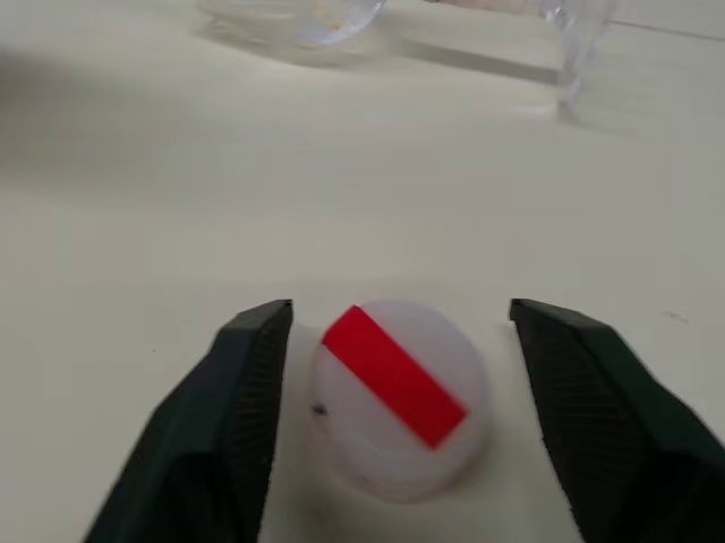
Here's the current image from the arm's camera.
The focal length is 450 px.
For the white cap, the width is 3.5 cm.
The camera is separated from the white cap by 8.5 cm.
